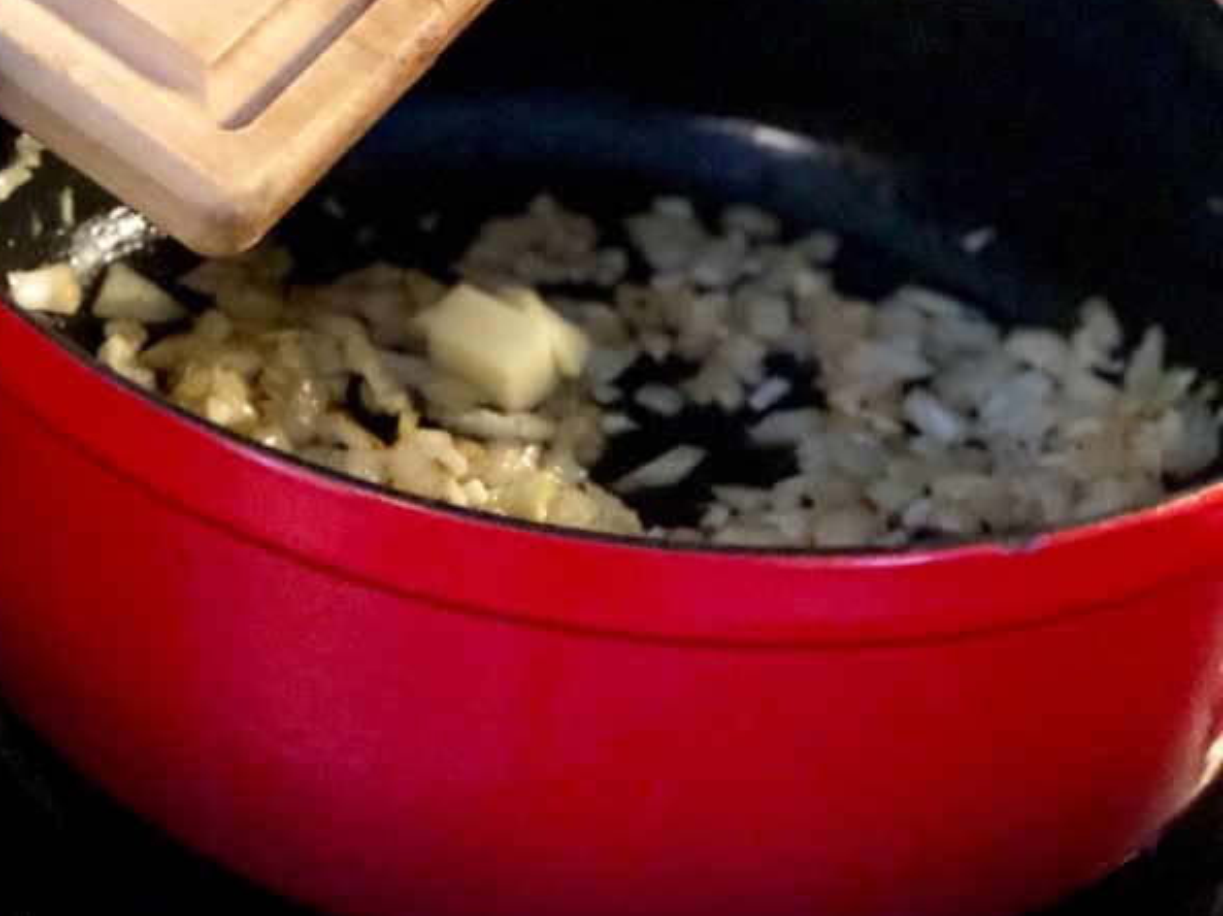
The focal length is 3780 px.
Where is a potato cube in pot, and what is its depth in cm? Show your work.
Pixel: (491, 345)
Edges: (430, 306), (551, 388)
Span in pixels = sqrt((551 - 430)^2 + (388 - 306)^2) = 146 px
Real span ≈ 2.9 cm
Distance = focal length * real span / span in pixels = 3780 * 2.9 / 146 = 75.1 cm
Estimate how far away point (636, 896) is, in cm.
61.5
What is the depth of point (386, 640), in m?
0.59
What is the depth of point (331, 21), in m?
0.64
